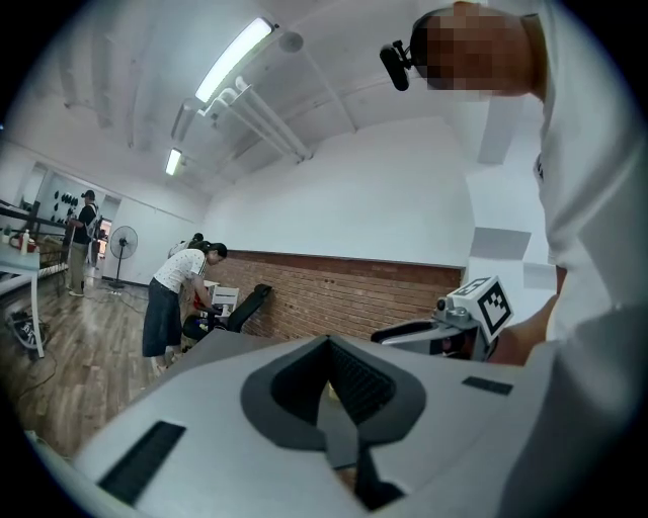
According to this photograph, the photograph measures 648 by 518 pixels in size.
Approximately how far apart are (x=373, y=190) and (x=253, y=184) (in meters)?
2.37

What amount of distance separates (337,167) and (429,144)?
3.273ft

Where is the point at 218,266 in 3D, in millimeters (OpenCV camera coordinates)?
(-2337, 129, 2974)

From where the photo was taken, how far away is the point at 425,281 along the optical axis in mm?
1056

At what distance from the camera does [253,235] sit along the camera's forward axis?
7.088 ft

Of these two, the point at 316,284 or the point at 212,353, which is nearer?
the point at 212,353

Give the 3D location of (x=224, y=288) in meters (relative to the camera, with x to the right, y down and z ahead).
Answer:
(-1.402, 0.396, 1.904)

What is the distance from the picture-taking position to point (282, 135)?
153.8 centimetres

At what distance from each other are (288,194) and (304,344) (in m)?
2.12

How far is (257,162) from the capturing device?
8.188ft

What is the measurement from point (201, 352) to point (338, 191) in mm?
1659

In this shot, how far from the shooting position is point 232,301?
2.00m

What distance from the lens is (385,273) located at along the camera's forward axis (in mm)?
1236

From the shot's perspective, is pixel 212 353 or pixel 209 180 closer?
pixel 212 353

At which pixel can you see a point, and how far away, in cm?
(326, 345), 10.2 cm

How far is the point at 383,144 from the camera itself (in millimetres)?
1338

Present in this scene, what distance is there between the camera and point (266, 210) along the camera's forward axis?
83.30 inches

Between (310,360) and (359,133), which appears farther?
(359,133)
